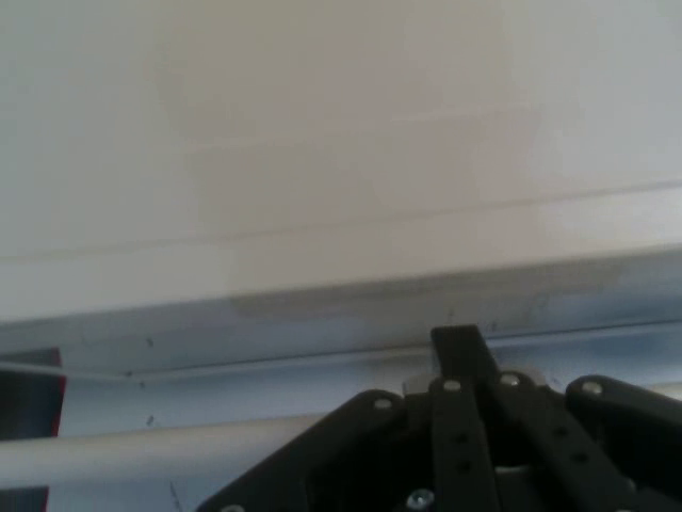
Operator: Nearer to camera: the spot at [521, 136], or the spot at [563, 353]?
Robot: The spot at [521, 136] sits closer.
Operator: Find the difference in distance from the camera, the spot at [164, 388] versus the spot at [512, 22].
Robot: That's about 266mm.
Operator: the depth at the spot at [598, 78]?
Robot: The camera is 224mm from the spot at [598, 78].
